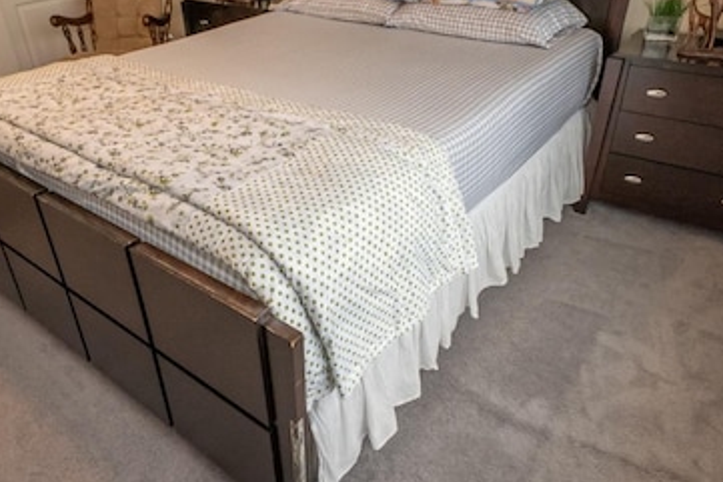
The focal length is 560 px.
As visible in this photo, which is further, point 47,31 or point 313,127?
point 47,31

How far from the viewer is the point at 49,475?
57.0 inches

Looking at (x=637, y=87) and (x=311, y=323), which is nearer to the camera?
(x=311, y=323)

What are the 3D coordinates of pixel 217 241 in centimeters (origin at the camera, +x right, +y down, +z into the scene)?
(-28, 0, 104)

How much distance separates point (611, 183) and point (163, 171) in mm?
1857

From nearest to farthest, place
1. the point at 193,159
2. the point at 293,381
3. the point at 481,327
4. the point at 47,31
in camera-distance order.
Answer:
1. the point at 293,381
2. the point at 193,159
3. the point at 481,327
4. the point at 47,31

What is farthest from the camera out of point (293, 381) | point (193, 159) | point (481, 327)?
point (481, 327)

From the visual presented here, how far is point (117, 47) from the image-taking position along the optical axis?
3117 millimetres

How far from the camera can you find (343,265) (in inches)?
42.9

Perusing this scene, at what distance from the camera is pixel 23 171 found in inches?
57.2

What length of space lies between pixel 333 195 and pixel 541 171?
1.20 m

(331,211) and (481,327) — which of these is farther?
(481,327)

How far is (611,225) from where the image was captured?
2.40 meters

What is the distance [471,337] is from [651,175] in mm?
1035

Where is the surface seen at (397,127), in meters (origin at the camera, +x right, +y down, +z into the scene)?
(0.09, -0.30, 1.45)

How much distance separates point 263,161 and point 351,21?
1499 millimetres

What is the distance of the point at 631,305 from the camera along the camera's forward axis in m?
2.00

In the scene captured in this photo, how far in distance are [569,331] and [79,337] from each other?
1.54m

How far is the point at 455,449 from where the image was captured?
1.54 metres

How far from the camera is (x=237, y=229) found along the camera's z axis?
1042 millimetres

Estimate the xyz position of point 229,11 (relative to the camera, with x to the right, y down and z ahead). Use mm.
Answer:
(-762, -1326, 3025)

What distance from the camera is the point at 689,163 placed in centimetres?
216

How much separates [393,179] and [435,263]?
0.80 feet
